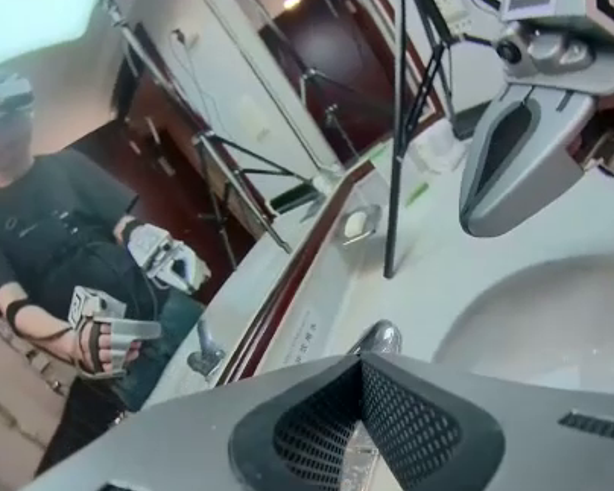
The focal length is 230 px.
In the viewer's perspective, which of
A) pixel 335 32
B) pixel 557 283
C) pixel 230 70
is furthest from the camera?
pixel 230 70

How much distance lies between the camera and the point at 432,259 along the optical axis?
1.103 ft

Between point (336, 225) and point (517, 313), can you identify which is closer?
point (517, 313)

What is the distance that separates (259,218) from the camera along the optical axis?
1.722ft

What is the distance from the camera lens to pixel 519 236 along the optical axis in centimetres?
24.8

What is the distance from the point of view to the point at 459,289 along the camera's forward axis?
26.5 cm

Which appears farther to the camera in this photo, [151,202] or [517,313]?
[151,202]

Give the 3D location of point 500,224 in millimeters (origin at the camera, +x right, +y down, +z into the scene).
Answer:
(112, -12, 104)

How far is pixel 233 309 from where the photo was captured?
2.120 ft

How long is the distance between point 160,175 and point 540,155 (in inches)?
73.21

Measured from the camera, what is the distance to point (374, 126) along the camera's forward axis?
2.339ft

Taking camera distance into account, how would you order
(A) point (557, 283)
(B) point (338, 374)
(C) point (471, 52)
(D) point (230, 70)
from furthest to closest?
(D) point (230, 70) → (C) point (471, 52) → (A) point (557, 283) → (B) point (338, 374)

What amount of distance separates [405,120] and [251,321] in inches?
13.32

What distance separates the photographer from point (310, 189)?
90.0 cm

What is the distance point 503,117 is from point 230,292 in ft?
2.628

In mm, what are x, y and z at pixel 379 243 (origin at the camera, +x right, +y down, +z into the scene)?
(150, -3, 462)

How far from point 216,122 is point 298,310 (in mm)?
912

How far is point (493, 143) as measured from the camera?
118 millimetres

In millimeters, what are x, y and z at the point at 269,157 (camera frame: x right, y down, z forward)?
(-160, -357, 914)

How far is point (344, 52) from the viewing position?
60.3cm

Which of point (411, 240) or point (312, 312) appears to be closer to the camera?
point (312, 312)

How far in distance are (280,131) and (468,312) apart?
858 millimetres

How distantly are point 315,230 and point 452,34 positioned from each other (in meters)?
0.402
